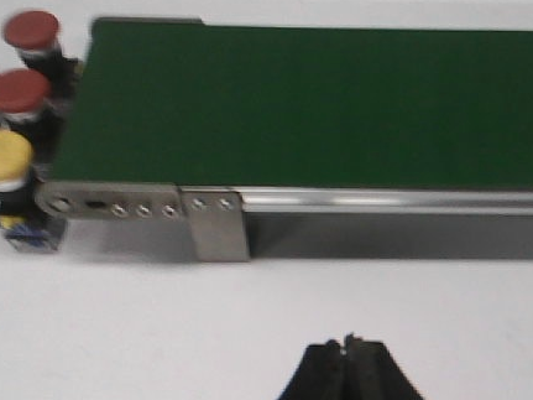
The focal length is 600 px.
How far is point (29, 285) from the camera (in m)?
0.39
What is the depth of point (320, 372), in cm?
10.7
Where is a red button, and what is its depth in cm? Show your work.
Pixel: (31, 30)
Edge pixels: (4, 30), (58, 30)
Apparent size = 58 − 4 = 54 px
Real size ≈ 3.5 cm
Depth = focal length × real size ÷ apparent size = 600 × 3.5 ÷ 54 = 38.9 cm
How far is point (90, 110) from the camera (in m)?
0.38
